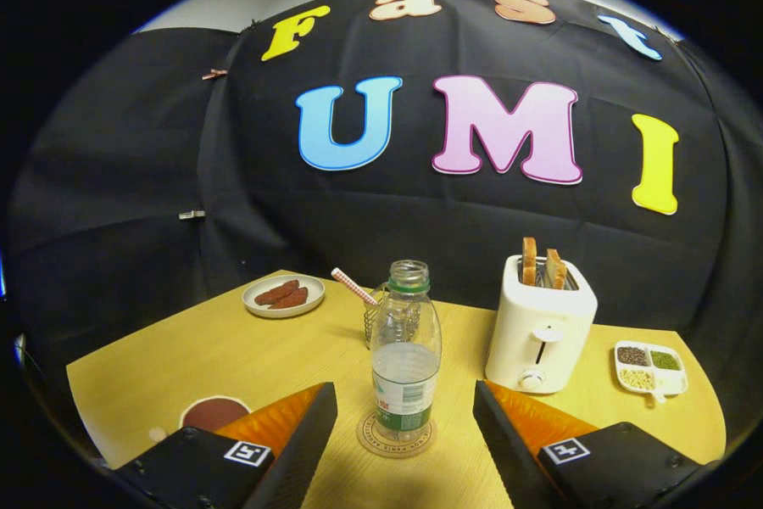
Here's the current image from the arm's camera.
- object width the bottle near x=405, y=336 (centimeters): 5
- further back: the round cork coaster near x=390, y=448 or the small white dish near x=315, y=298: small white dish
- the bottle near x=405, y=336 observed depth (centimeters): 19
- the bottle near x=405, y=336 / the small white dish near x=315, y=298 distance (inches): 19
